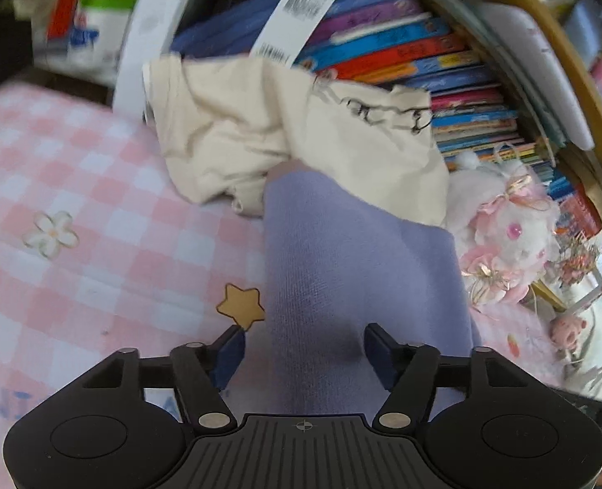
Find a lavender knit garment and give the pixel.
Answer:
(346,269)

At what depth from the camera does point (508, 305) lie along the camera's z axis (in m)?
0.433

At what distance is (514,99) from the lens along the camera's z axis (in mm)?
292

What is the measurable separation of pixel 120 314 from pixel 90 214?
0.254 feet

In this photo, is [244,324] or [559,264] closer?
[244,324]

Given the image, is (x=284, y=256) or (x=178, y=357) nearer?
(x=178, y=357)

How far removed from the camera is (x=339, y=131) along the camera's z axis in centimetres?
26.9

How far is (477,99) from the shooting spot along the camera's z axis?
0.310 meters

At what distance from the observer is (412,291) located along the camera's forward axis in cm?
20.5

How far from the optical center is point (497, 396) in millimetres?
59

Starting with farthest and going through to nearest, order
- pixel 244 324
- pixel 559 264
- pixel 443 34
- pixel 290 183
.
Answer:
pixel 559 264 → pixel 443 34 → pixel 290 183 → pixel 244 324

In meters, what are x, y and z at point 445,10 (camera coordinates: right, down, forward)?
(0.149, -0.248, 0.228)

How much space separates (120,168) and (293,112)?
0.489 feet

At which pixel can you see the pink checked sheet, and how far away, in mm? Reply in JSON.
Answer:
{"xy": [99, 203], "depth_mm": 184}

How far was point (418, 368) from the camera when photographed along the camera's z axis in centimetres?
8.1

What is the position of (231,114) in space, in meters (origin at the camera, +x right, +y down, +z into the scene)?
(-0.057, -0.107, 0.232)

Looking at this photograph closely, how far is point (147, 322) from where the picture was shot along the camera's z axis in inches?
6.14

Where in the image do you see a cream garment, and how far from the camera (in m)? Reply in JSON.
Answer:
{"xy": [264, 137], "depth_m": 0.246}

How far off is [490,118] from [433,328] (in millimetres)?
301

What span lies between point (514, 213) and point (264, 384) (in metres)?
0.299
